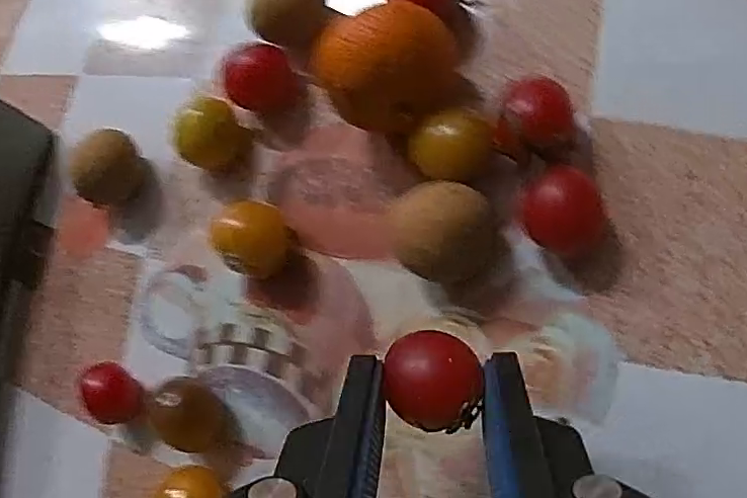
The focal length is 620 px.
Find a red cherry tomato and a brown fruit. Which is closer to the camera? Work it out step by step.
Red cherry tomato: at (430, 370), depth ≈ 11.5 cm
Brown fruit: at (441, 225), depth ≈ 14.8 cm
Comparison: 11.5 < 14.8
Closer: red cherry tomato
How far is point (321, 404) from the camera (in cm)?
16.6
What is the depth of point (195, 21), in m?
0.21
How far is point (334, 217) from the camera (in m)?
0.18
